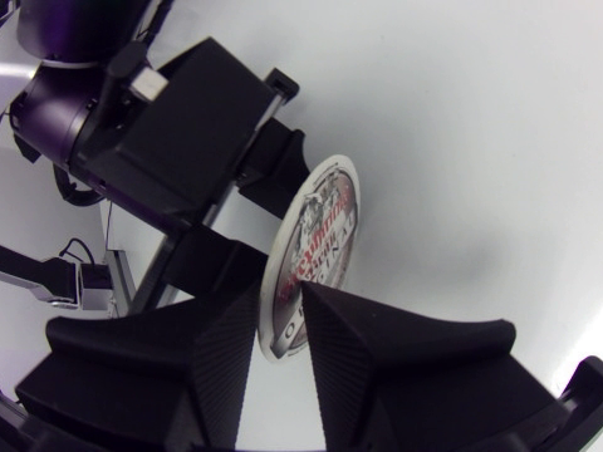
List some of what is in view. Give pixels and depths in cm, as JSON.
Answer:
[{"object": "coaster", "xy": [317, 239], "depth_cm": 13.5}]

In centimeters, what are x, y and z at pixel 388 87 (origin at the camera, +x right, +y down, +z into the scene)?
(6.0, -9.2, 17.0)

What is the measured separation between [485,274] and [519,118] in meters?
0.09

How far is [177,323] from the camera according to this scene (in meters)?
0.06

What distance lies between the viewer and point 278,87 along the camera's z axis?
151 millimetres

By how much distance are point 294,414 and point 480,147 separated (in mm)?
228

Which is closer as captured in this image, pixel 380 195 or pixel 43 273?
pixel 380 195

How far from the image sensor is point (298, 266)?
126mm

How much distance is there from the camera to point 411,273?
0.15 m

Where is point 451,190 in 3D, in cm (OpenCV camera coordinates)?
(8.3, -1.9, 14.2)

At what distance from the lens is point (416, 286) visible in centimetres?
15.1

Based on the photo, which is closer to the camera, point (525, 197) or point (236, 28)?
point (525, 197)

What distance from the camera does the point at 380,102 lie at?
0.569 feet

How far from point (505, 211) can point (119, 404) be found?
168mm

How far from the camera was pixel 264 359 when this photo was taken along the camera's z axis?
219mm

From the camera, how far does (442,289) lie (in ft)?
0.46

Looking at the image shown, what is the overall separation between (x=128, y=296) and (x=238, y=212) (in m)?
0.29

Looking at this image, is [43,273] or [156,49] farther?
[156,49]
